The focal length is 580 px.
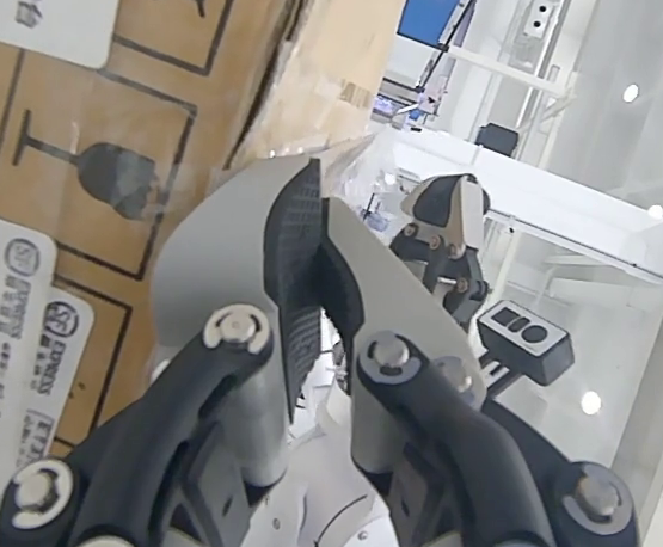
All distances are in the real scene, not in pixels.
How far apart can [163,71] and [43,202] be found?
0.106 ft

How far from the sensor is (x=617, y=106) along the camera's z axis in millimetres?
5926

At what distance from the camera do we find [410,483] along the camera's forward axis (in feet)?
0.280

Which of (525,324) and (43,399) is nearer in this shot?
(43,399)

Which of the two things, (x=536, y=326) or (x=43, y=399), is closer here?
(x=43, y=399)

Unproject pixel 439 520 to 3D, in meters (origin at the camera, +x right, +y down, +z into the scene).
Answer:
(0.014, 0.032, 0.078)

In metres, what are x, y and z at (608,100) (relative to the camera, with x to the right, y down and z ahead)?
(2.933, -1.822, 5.930)

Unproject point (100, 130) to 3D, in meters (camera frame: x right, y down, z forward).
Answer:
(-0.039, -0.024, 0.093)

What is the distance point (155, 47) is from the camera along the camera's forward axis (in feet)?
0.290

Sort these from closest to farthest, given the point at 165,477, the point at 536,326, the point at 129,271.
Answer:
the point at 165,477 → the point at 129,271 → the point at 536,326

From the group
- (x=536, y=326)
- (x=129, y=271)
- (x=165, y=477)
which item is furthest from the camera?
(x=536, y=326)

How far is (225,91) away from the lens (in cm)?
9.0

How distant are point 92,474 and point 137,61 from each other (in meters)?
0.062

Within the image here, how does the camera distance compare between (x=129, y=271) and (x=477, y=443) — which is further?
(x=129, y=271)

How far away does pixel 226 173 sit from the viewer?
0.096 metres

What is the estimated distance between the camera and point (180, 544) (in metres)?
0.068

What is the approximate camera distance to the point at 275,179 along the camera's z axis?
0.329 ft

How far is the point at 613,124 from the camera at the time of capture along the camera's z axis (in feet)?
19.576

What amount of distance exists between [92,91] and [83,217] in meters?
0.022

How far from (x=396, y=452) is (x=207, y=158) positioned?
0.179ft

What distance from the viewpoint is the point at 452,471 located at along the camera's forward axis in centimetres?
7.4

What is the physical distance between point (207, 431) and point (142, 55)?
0.060 m

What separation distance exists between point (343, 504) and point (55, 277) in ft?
1.063
